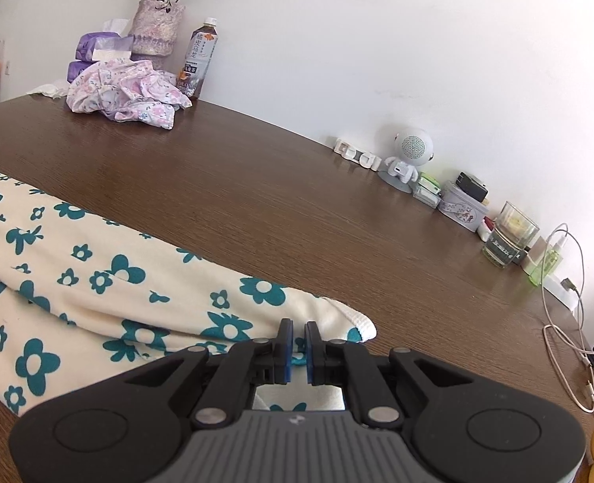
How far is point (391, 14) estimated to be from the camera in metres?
0.475

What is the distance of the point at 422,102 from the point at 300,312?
1.916ft

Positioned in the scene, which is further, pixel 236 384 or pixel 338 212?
pixel 338 212

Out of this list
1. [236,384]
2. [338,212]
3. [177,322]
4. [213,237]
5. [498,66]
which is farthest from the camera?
[498,66]

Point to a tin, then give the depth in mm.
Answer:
(463, 210), 553 mm

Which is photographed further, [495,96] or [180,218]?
[495,96]

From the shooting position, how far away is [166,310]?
0.456 ft

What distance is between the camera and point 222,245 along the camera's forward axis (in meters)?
0.230

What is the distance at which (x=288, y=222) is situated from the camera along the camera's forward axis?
11.75 inches

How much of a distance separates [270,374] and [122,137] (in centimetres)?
38.7

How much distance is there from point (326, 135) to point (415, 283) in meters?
0.457

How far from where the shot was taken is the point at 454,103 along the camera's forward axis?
530mm

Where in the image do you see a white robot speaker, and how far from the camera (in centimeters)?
[407,157], 55.8 centimeters

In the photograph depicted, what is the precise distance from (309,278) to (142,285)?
13.0cm

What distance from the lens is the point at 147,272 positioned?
0.164m

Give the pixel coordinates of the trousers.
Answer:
[101,267]

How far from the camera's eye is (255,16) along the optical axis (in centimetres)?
54.3

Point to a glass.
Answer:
(510,240)

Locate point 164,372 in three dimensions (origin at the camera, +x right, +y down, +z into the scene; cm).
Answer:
(-3.9, 3.8, 7.4)

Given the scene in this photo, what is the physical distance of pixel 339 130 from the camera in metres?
0.630

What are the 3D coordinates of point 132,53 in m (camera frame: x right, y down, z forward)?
(-0.393, -0.459, 0.520)
